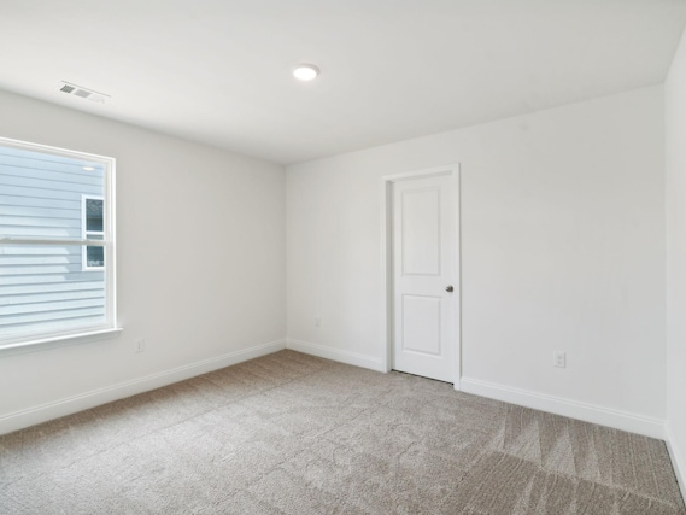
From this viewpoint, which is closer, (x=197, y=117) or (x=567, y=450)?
(x=567, y=450)

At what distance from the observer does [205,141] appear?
377 cm

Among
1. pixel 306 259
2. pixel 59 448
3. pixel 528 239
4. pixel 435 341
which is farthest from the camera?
pixel 306 259

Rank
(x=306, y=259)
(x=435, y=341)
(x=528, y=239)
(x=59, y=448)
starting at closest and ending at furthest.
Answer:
(x=59, y=448) → (x=528, y=239) → (x=435, y=341) → (x=306, y=259)

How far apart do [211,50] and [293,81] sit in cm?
58

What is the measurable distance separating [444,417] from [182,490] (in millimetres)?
1897

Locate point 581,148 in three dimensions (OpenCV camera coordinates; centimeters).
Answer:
(181, -83, 286)

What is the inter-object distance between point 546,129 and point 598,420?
2.25m

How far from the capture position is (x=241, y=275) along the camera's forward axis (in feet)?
14.1

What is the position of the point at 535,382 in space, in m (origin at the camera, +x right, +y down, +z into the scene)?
(1.58, 1.03, 3.07)

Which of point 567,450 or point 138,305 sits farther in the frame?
point 138,305

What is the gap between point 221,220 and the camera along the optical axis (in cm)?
406

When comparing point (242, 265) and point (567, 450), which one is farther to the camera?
point (242, 265)

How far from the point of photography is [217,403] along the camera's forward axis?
3.14 meters

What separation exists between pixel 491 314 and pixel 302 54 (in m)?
2.56

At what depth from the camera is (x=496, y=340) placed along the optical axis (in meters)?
3.26

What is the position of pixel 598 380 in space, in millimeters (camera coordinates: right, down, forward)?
(1903, 918, 2807)

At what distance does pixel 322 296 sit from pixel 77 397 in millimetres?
2571

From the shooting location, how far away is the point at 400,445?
2.49m

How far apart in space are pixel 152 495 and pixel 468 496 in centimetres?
170

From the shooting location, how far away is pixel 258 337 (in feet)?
14.8

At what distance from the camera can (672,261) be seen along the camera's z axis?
239 cm

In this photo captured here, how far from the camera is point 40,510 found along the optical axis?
71.6 inches
